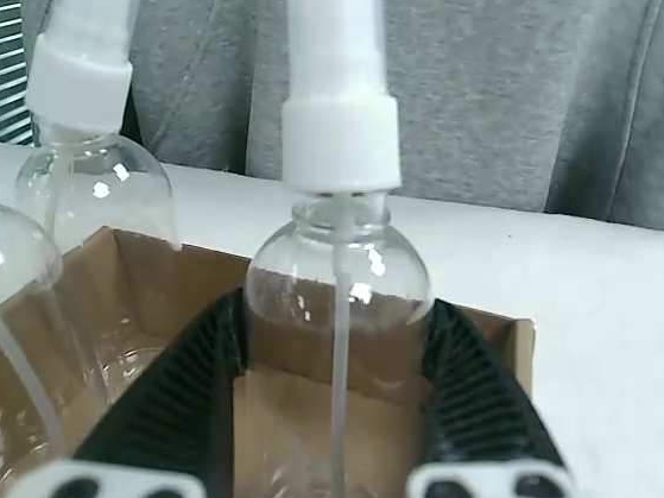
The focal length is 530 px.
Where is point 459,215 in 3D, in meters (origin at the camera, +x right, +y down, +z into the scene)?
(0.077, -0.020, 0.324)

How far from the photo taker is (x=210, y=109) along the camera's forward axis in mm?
330

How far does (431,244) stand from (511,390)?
0.667 feet

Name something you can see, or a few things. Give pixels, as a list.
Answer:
- box wall (165, 263)

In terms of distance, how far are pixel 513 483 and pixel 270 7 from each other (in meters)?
0.256

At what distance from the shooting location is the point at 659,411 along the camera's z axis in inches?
8.13

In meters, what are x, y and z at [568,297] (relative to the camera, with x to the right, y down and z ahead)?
(0.117, 0.024, 0.263)

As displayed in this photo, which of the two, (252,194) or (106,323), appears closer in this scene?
(106,323)

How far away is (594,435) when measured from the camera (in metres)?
0.198

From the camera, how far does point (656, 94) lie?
257 mm

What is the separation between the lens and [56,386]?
0.579 ft

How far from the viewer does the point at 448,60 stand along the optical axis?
0.261 metres

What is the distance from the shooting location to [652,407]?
8.20 inches

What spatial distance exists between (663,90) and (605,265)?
91mm

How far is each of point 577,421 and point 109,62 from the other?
0.643 ft

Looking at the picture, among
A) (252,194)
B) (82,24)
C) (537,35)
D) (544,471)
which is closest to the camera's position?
(544,471)

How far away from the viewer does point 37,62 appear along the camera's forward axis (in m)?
0.117
